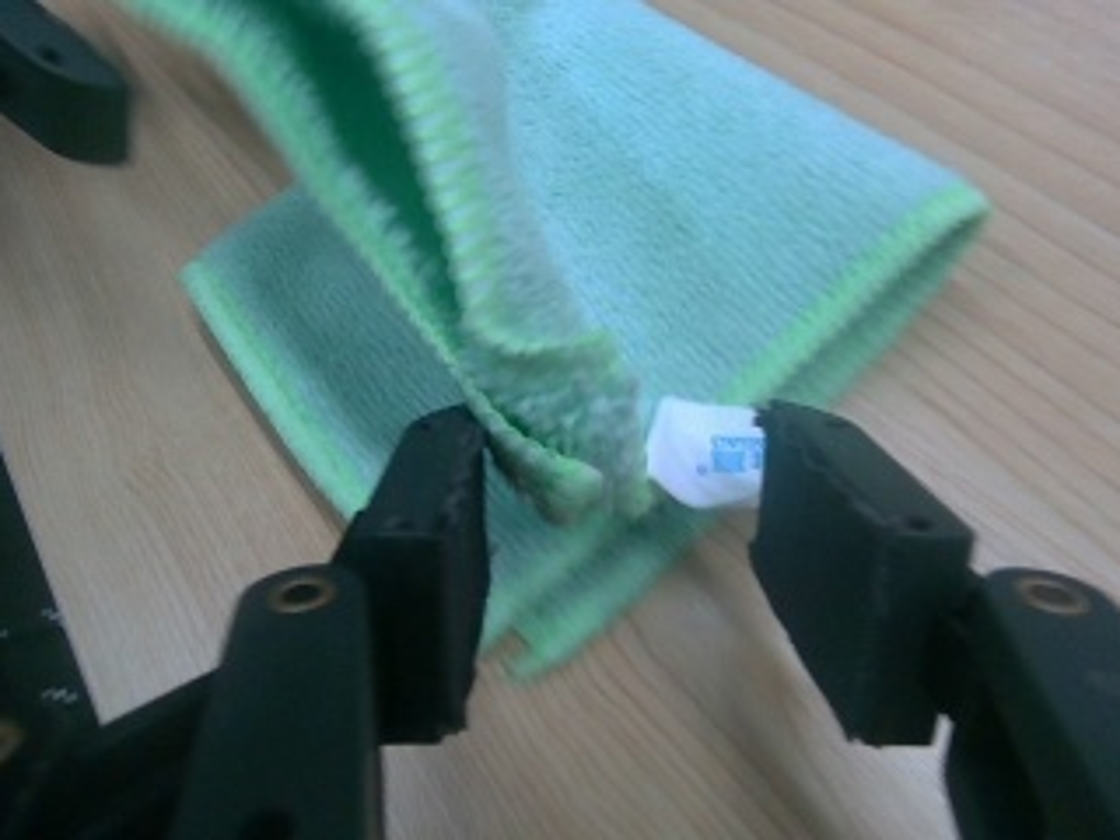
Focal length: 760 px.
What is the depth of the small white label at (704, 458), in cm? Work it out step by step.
Physical size ≈ 1.5 cm
Opposite edges: (698, 505), (712, 404)
Size in pixels = √((712 - 698)² + (505 - 404)²) = 102 px
Distance = focal length · physical size / size in pixels = 760 · 1.5 / 102 = 11.2 cm
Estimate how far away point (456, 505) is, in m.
0.08
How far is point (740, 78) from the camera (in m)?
0.16
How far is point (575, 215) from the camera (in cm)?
16.4
